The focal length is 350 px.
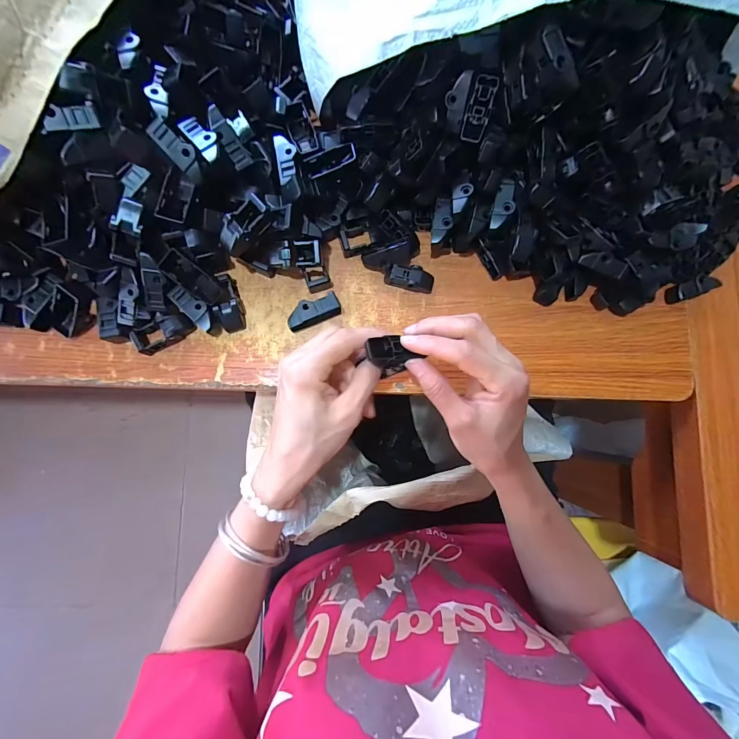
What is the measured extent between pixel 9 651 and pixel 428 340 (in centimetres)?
130.2

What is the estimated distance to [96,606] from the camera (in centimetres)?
94.6

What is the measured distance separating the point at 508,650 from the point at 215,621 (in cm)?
21.0

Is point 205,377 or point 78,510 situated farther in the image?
point 78,510

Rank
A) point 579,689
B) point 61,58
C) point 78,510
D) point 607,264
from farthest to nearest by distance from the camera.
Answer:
point 78,510, point 607,264, point 61,58, point 579,689

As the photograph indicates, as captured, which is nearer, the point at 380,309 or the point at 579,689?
the point at 579,689

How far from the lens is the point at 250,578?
0.899ft

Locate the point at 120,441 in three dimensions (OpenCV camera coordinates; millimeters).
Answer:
(-655, 188, 929)

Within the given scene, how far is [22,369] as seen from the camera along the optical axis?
31.1 cm

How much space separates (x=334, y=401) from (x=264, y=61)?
0.327 m

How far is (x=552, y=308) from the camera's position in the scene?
13.69 inches

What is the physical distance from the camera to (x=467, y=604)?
0.277 meters

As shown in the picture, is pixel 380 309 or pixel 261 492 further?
pixel 380 309

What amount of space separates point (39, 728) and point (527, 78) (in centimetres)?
155.2

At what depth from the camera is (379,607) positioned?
0.281 m

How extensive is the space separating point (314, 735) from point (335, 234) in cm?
35.9

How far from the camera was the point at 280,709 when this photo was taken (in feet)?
0.667

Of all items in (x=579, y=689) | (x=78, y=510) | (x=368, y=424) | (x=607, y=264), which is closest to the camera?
(x=579, y=689)

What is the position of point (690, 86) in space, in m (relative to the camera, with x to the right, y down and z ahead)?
(0.245, -0.216, 0.270)

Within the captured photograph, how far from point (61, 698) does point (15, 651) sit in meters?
0.173

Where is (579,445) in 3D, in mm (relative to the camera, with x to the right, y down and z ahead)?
(423, 154, 713)

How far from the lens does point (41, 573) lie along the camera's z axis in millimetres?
881

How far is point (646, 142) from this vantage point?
0.936 ft
